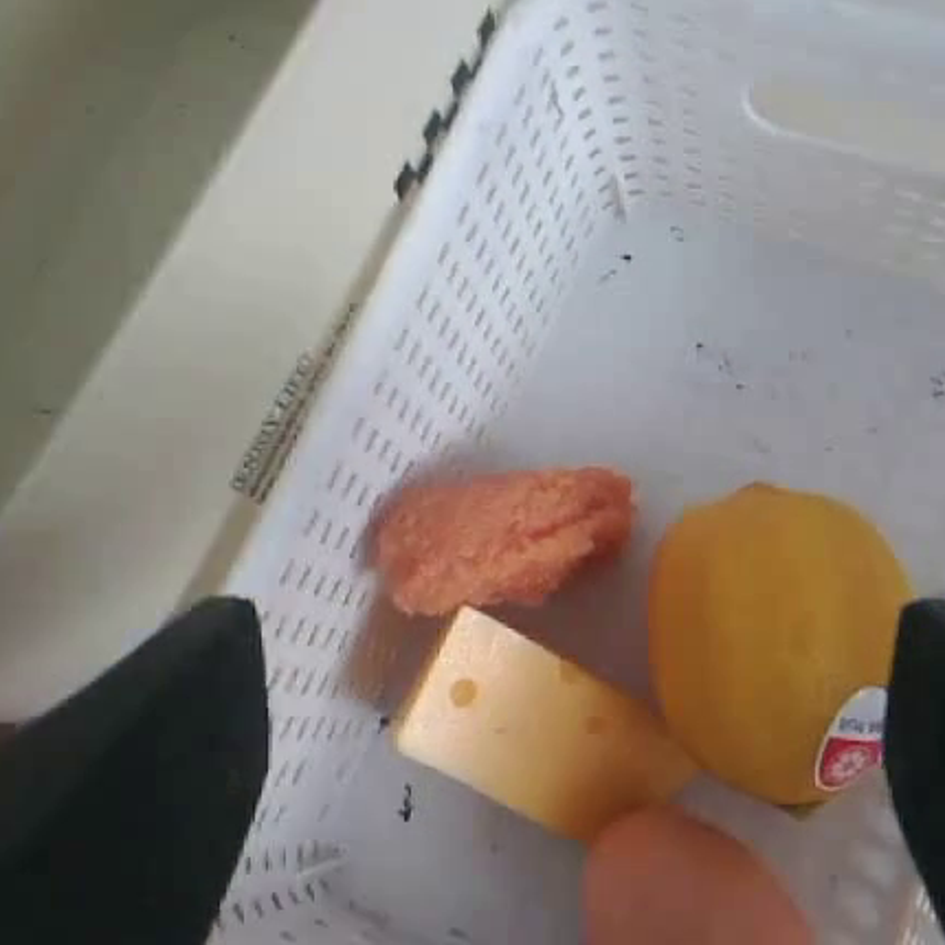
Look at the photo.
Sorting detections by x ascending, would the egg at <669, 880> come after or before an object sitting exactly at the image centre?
After
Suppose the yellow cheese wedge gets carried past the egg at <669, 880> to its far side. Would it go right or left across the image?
Right
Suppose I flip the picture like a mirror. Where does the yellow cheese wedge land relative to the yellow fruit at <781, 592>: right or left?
Right
